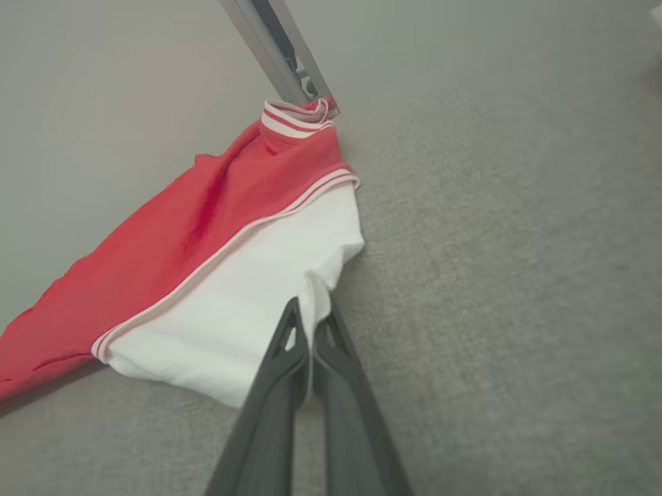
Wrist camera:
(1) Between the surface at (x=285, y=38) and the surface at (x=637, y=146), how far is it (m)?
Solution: 0.498 m.
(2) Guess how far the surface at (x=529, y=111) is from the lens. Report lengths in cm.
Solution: 17.4 cm.
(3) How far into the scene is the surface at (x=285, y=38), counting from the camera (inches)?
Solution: 20.1 in.
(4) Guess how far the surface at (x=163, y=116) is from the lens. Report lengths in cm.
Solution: 54.8 cm.
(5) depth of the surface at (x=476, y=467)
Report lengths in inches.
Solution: 3.3 in.
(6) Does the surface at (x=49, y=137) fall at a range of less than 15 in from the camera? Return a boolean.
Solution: False
